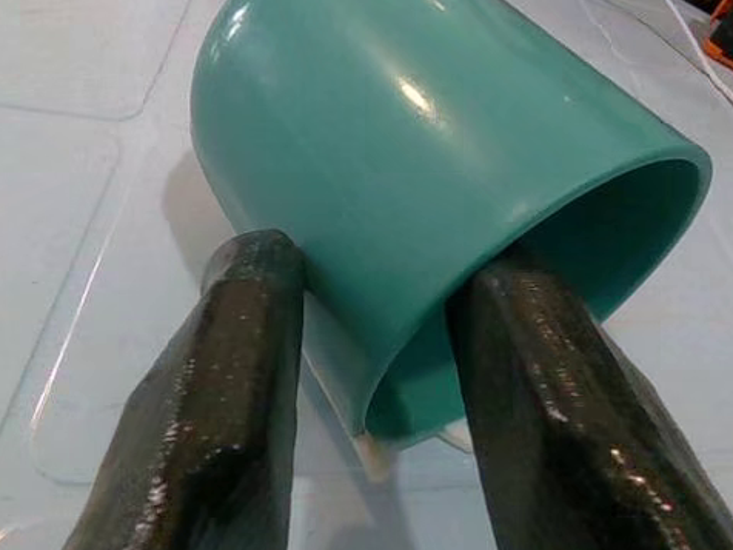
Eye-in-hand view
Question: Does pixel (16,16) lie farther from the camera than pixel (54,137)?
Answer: yes

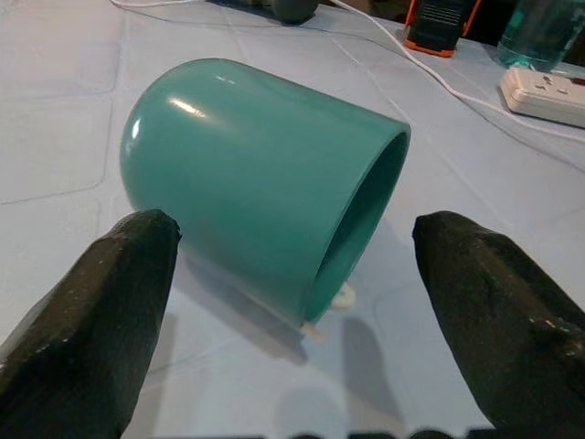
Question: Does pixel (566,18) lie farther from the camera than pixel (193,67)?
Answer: yes

